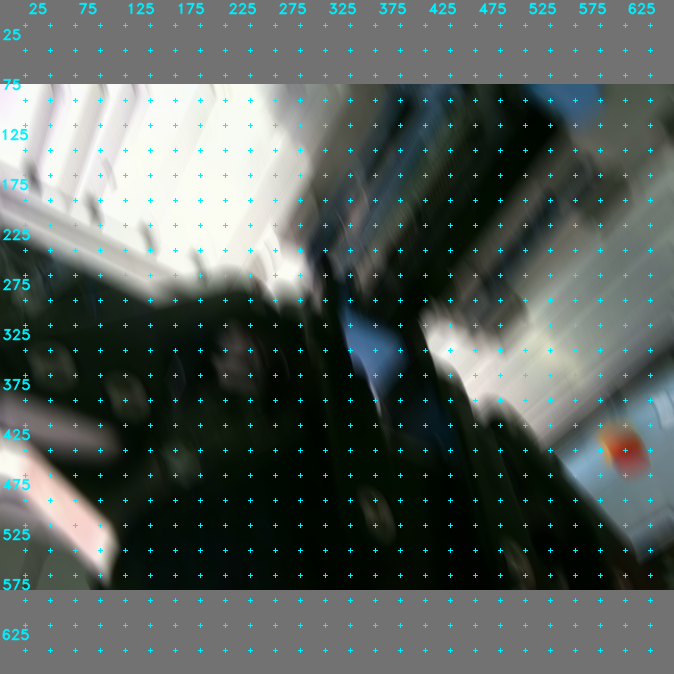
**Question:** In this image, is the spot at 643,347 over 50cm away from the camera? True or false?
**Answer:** false

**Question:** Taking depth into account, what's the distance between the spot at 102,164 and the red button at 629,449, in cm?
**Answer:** About 48.4cm, straight-line.

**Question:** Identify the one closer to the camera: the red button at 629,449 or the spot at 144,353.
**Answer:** Closer: the spot at 144,353

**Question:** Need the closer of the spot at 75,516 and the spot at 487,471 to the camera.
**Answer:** The nearer one is the spot at 75,516.

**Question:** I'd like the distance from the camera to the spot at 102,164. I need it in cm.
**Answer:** 27.6cm.

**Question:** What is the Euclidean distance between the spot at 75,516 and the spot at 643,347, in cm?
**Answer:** 46.3cm or so.

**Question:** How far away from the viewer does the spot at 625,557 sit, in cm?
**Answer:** Looks like 8.7cm.

